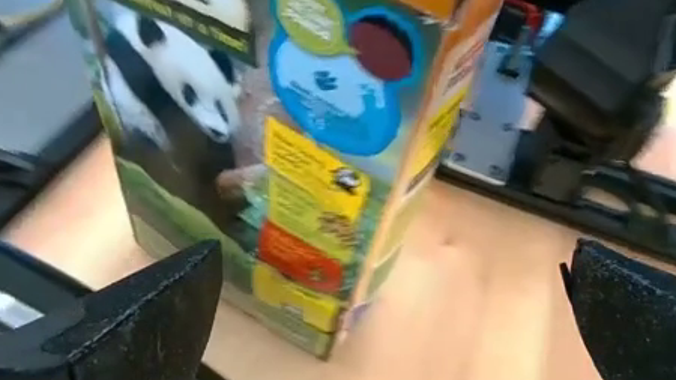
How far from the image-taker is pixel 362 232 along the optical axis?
0.183m

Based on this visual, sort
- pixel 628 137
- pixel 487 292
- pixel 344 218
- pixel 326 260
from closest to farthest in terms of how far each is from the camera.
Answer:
pixel 344 218 < pixel 326 260 < pixel 628 137 < pixel 487 292

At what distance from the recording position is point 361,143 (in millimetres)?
148

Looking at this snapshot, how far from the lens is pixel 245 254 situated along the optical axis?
0.260 metres

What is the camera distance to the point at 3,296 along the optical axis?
0.167 meters

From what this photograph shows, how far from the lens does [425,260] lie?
14.16 inches

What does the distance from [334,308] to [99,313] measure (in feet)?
0.597

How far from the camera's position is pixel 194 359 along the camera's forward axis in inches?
3.71

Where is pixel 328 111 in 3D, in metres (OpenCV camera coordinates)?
(-0.003, -0.024, 0.146)

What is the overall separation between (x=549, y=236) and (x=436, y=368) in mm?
144

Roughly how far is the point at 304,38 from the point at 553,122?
25.9cm

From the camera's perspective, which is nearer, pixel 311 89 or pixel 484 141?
pixel 311 89

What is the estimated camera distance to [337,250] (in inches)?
7.99

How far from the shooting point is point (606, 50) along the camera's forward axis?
28.0 cm

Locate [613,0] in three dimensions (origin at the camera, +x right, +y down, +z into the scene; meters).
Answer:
(0.164, -0.113, 0.281)

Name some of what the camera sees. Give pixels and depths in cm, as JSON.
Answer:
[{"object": "cereal box", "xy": [296, 123], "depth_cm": 15.9}]

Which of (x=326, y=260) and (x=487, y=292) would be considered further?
(x=487, y=292)

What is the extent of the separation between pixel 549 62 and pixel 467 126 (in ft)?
0.398
